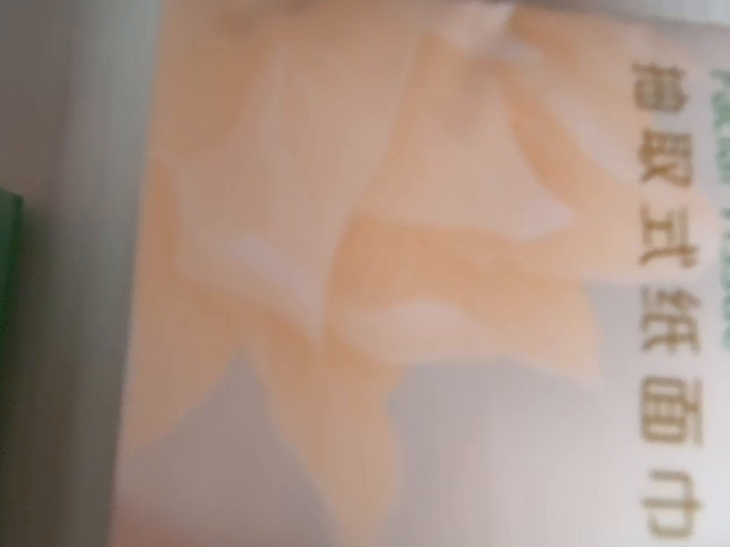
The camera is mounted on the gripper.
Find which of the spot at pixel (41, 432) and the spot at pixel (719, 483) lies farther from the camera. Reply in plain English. The spot at pixel (41, 432) is further away.
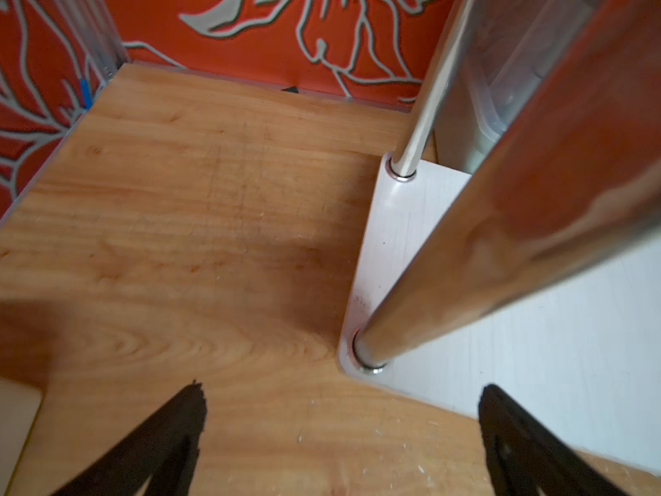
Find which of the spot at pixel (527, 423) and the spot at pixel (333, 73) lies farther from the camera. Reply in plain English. The spot at pixel (333, 73) is further away.
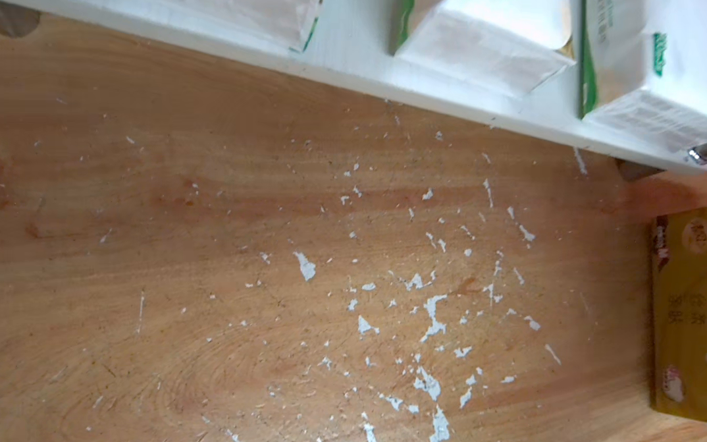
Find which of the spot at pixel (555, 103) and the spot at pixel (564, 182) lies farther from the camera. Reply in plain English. The spot at pixel (564, 182) is further away.
